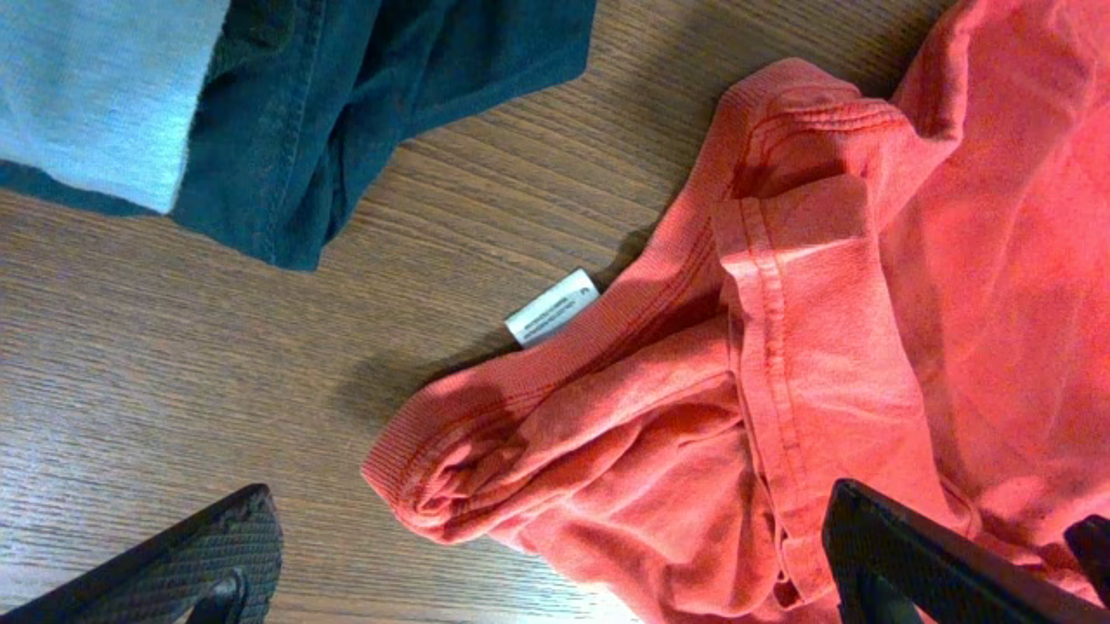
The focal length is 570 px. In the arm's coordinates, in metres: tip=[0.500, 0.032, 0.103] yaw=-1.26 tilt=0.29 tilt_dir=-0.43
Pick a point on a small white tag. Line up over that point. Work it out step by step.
Small white tag: pixel (552, 309)
Spot straight below the gripper: (495, 335)
Offset right in the picture: about 0.020 m
Offset up in the picture: about 0.008 m
Picture right, in the arm's axes = (cos(yaw), sin(yaw)) = (cos(-1.26), sin(-1.26)) = (0.306, -0.952)
Picture up, in the arm's axes = (-sin(yaw), cos(yaw)) = (0.952, 0.306)
Move = offset right * picture right + offset up * picture up = 0.020 * (0.306, -0.952) + 0.008 * (0.952, 0.306) = (0.014, -0.017) m
New position = tip + move = (0.500, 0.032) + (0.014, -0.017) = (0.514, 0.015) m
Distance to move = sqrt(0.014^2 + (-0.017)^2) = 0.022 m
Lined up before the move (within 0.02 m)? 0.022 >= 0.02, so no
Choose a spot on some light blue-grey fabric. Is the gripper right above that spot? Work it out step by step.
Light blue-grey fabric: pixel (106, 59)
Spot straight below the gripper: (495, 335)
Offset right in the picture: about -0.074 m
Offset up in the picture: about 0.074 m
Picture right, in the arm's axes = (cos(yaw), sin(yaw)) = (cos(-1.26), sin(-1.26)) = (0.306, -0.952)
Picture up, in the arm's axes = (-sin(yaw), cos(yaw)) = (0.952, 0.306)
Move = offset right * picture right + offset up * picture up = -0.074 * (0.306, -0.952) + 0.074 * (0.952, 0.306) = (0.048, 0.093) m
New position = tip + move = (0.500, 0.032) + (0.048, 0.093) = (0.548, 0.125) m
Distance to move = sqrt(0.048^2 + 0.093^2) = 0.105 m
Lined up (within 0.02 m)? 0.105 >= 0.02, so no
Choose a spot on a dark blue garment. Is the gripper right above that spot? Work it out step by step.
Dark blue garment: pixel (375, 70)
Spot straight below the gripper: (495, 335)
Offset right in the picture: about -0.032 m
Offset up in the picture: about 0.081 m
Picture right, in the arm's axes = (cos(yaw), sin(yaw)) = (cos(-1.26), sin(-1.26)) = (0.306, -0.952)
Picture up, in the arm's axes = (-sin(yaw), cos(yaw)) = (0.952, 0.306)
Move = offset right * picture right + offset up * picture up = -0.032 * (0.306, -0.952) + 0.081 * (0.952, 0.306) = (0.067, 0.055) m
New position = tip + move = (0.500, 0.032) + (0.067, 0.055) = (0.567, 0.087) m
Distance to move = sqrt(0.067^2 + 0.055^2) = 0.087 m
Lined up (within 0.02 m)? 0.087 >= 0.02, so no
